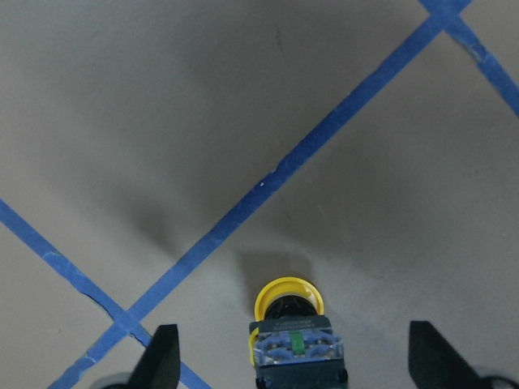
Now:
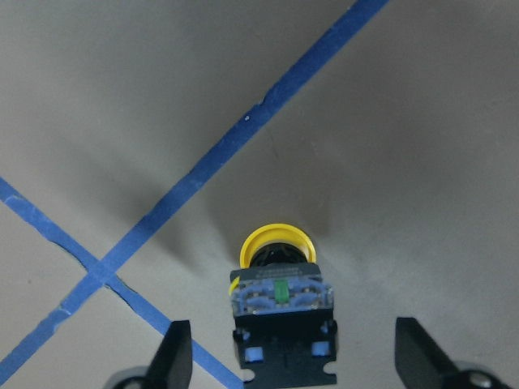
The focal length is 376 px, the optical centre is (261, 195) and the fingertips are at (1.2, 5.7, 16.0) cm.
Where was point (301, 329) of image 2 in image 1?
[316, 377]
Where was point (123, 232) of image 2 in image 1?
[148, 284]
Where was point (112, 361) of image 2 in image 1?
out of view
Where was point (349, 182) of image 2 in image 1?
[352, 240]
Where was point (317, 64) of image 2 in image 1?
[322, 139]
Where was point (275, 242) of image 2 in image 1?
[287, 295]
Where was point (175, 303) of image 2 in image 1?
[194, 351]
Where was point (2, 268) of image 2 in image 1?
[35, 318]
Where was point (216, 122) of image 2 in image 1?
[234, 188]
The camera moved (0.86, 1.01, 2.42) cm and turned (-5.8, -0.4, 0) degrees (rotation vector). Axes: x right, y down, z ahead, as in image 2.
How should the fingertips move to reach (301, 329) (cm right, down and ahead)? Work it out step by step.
Match in image 1: (316, 377)
Lens distortion: small
With the camera's turn undone = (316, 377) rotated by (5.8, 0.4, 0) degrees = (316, 332)
Shift in x = 316 - 301 = 15 px
Pixels from centre = 316 - 261 = 55 px
Depth = (focal length * move right - pixels from centre * move ahead) / shift = (376 * 0.86 - 55 * 2.42) / 15 = (323.36 - 133.1) / 15 = 190.26 / 15 = 12.7 cm
Right of the camera = (x - centre x) * depth / focal length = (301 - 261) * 12.7 / 376 = 1.4 cm
Down from the camera = (y - centre y) * depth / focal length = (329 - 195) * 12.7 / 376 = 4.5 cm
From the fingertips = (right, down, depth) - fingertips = (1.4, 4.5, 12.7) - (1.2, 5.7, 16.0) = (0.2, -1.2, -3.3) cm
Would the fingertips close on that exact spot? maybe
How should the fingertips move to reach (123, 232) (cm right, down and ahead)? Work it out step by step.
Match in image 1: (148, 284)
Lens distortion: small
With the camera's turn undone = (148, 284) rotated by (5.8, 0.4, 0) degrees = (153, 244)
Shift in x = 153 - 123 = 30 px
Pixels from centre = 153 - 261 = -108 px
Depth = (focal length * move right - pixels from centre * move ahead) / shift = (376 * 0.86 - (-108) * 2.42) / 30 = (323.36 - (-261.36)) / 30 = 584.72 / 30 = 19.5 cm
Right of the camera = (x - centre x) * depth / focal length = (123 - 261) * 19.5 / 376 = -7.2 cm
Down from the camera = (y - centre y) * depth / focal length = (232 - 195) * 19.5 / 376 = 1.9 cm
From the fingertips = (right, down, depth) - fingertips = (-7.2, 1.9, 19.5) - (1.2, 5.7, 16.0) = (-8.4, -3.8, 3.5) cm
Would the fingertips close on that exact spot? no
